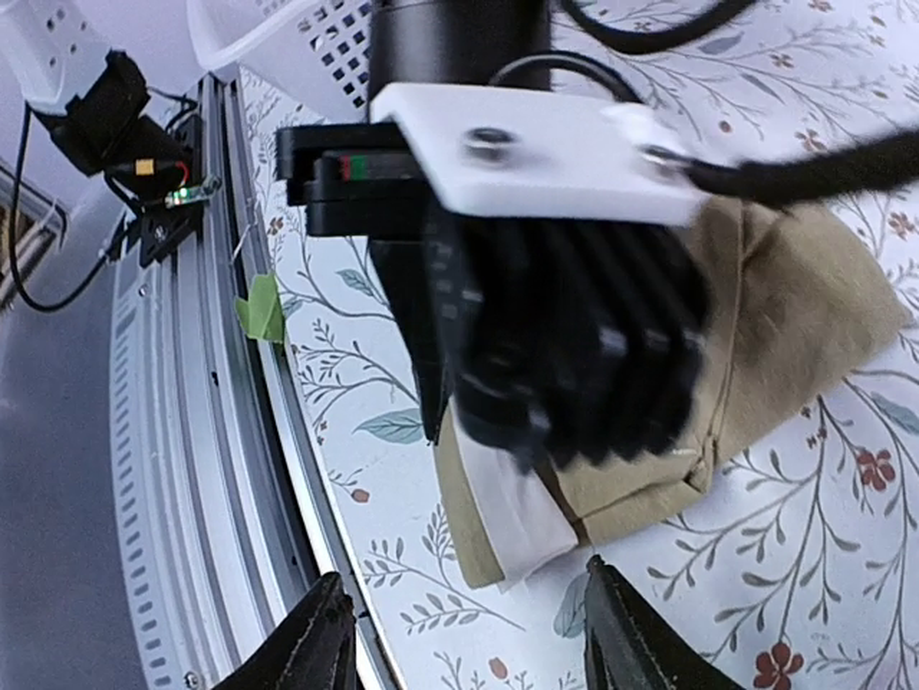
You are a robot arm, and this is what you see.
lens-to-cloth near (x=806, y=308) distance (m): 0.141
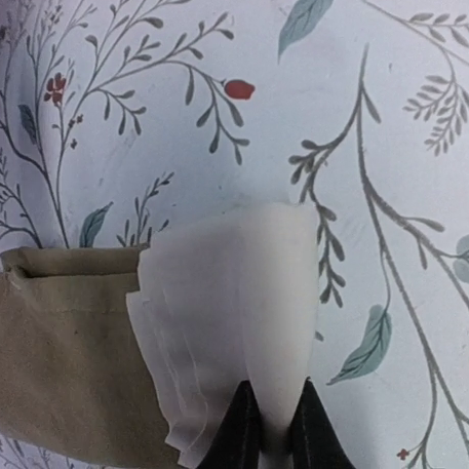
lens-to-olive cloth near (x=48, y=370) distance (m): 0.111
